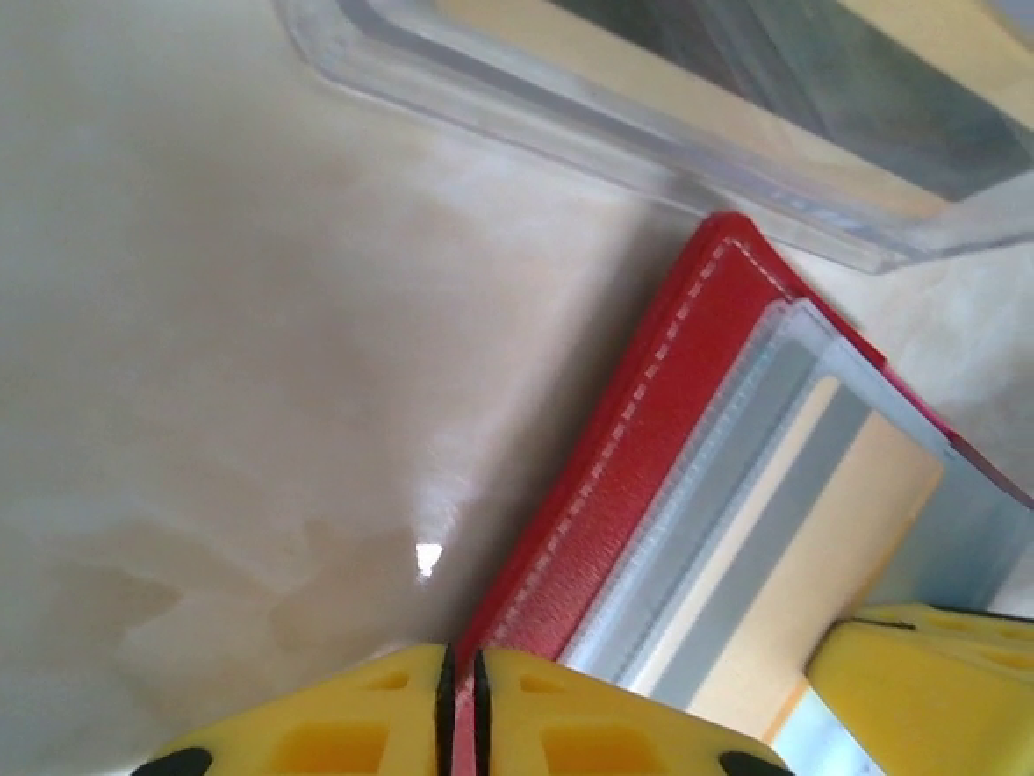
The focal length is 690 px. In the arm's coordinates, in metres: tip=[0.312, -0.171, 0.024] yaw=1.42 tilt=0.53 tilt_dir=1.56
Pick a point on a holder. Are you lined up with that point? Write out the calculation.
Holder: at (613, 476)
Where the gripper would land: (444, 652)
Offset right in the image ≈ 0.024 m
Offset up in the image ≈ 0.025 m
Image right, in the arm's axes = (cos(yaw), sin(yaw)) = (cos(1.42), sin(1.42)) = (0.150, 0.989)
Image up, in the arm's axes = (-sin(yaw), cos(yaw)) = (-0.989, 0.150)
Move = offset right · image right + offset up · image up = 0.024 · (0.150, 0.989) + 0.025 · (-0.989, 0.150) = (-0.021, 0.027) m
New position = tip + move = (0.312, -0.171) + (-0.021, 0.027) = (0.291, -0.144) m
Length of the move = √((-0.021)² + 0.027²) = 0.034 m
Lined up (within 0.02 m)? 0.034 ≥ 0.02, so no
